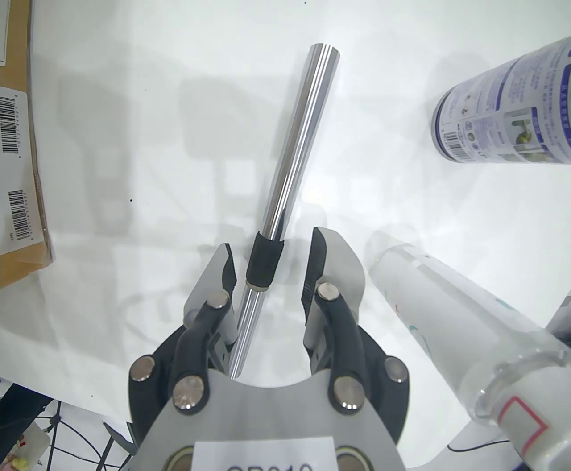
**Question:** What's the distance from my viewpoint to the metal rod located at (300,143)?
**Answer:** Depth: 123 mm.

**Question:** Tell me the distance from the camera to the spot at pixel (391,226).
**Answer:** The camera is 143 mm from the spot at pixel (391,226).

**Question:** Who is nearer to the camera, the spot at pixel (487,284) or the spot at pixel (322,86)?
**Answer:** The spot at pixel (322,86) is nearer the lens.

